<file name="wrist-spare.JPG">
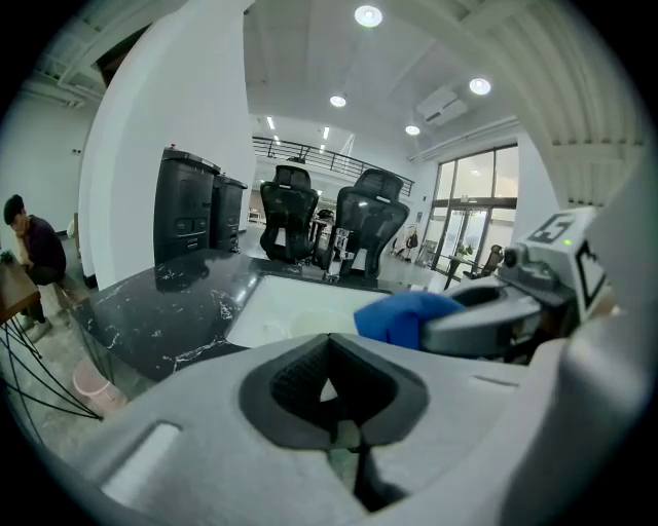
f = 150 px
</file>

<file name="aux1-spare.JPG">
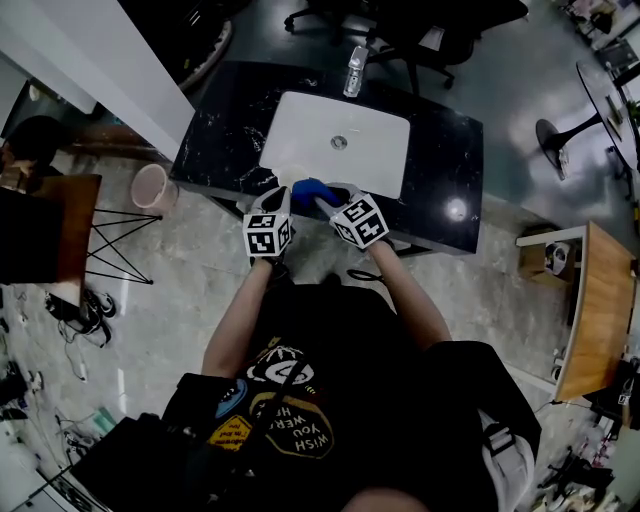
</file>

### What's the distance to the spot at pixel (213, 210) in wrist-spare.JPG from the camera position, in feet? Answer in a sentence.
Measured from the camera, the spot at pixel (213, 210) in wrist-spare.JPG is 4.4 feet away.

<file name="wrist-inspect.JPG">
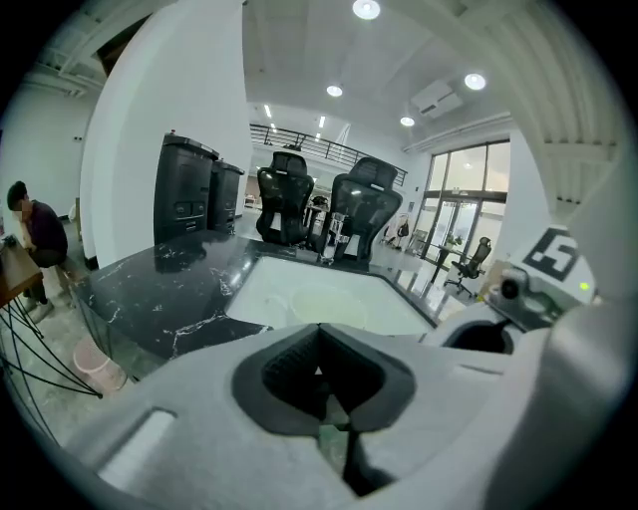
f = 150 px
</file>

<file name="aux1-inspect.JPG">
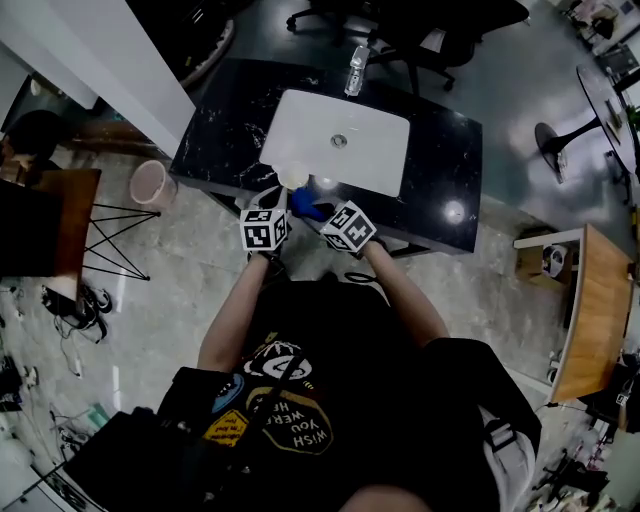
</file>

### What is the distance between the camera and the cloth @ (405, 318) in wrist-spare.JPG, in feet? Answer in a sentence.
From where the picture was taken, the cloth @ (405, 318) in wrist-spare.JPG is about 0.4 feet away.

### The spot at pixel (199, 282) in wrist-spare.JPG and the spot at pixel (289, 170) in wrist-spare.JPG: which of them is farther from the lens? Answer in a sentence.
Depth comparison of the spot at pixel (199, 282) in wrist-spare.JPG and the spot at pixel (289, 170) in wrist-spare.JPG: the farther is the spot at pixel (289, 170) in wrist-spare.JPG.

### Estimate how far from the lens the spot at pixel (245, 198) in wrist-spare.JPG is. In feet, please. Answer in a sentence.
The spot at pixel (245, 198) in wrist-spare.JPG is at a depth of 11.4 feet.

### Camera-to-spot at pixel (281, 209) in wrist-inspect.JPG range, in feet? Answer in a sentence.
The distance from the camera to the spot at pixel (281, 209) in wrist-inspect.JPG is 4.2 feet.

